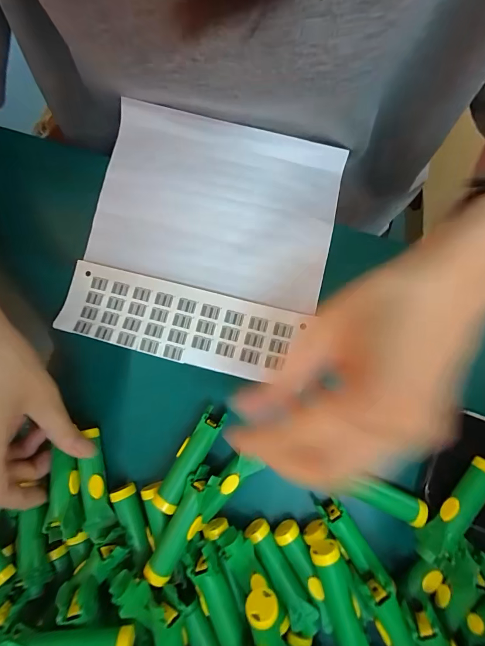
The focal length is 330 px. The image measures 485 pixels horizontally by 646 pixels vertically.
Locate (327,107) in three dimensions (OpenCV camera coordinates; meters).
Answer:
(0.059, -0.149, 0.230)

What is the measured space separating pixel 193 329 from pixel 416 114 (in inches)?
9.57

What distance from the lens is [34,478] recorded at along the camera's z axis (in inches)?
10.20

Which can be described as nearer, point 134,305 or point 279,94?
point 279,94

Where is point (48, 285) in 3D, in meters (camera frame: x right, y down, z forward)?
(-0.194, -0.037, 0.333)

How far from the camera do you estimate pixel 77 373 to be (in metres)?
0.285

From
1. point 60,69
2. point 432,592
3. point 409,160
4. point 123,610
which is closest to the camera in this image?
point 123,610

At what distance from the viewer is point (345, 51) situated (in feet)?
0.616

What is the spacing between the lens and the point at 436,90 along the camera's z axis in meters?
0.231

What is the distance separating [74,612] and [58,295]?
0.858 feet

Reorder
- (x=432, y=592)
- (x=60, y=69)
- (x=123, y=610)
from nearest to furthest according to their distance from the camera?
(x=123, y=610) < (x=432, y=592) < (x=60, y=69)

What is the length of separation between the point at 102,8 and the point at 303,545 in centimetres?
37.1

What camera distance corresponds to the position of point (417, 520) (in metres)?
0.245

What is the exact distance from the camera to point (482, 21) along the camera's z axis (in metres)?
0.179

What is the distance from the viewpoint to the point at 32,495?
9.66 inches

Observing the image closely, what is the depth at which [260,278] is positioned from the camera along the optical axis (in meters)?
0.279

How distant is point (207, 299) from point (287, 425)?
0.442ft

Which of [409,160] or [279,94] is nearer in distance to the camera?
[279,94]

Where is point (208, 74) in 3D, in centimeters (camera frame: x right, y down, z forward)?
(-2.3, -16.5, 22.1)

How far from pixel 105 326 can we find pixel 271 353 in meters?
0.138

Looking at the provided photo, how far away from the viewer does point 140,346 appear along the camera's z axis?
26.7 cm

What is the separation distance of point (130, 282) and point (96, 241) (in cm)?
5.6
